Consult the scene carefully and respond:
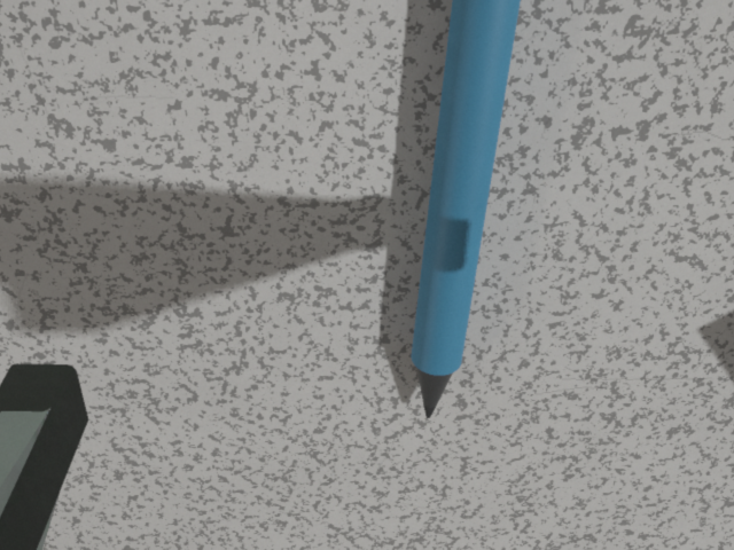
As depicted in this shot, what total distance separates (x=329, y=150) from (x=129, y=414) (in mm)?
84

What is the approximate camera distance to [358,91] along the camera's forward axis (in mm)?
147

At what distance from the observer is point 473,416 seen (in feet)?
0.639

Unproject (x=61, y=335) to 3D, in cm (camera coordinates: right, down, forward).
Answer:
(-6.7, 1.3, 17.7)

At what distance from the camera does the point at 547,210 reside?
16.3 centimetres

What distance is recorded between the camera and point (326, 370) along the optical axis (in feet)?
0.608

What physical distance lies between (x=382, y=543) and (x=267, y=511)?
0.033 meters

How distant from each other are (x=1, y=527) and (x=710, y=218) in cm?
13.9

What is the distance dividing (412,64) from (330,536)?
132 millimetres

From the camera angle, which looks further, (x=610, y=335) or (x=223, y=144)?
(x=610, y=335)

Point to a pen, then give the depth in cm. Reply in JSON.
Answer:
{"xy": [460, 185], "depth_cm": 14.6}

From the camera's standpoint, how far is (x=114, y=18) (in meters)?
0.139

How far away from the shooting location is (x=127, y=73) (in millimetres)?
144

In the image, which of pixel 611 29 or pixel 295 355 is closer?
pixel 611 29

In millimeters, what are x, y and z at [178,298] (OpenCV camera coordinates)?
(-40, 5, 173)

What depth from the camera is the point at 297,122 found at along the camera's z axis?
0.150 metres

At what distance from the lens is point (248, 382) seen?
0.612 feet
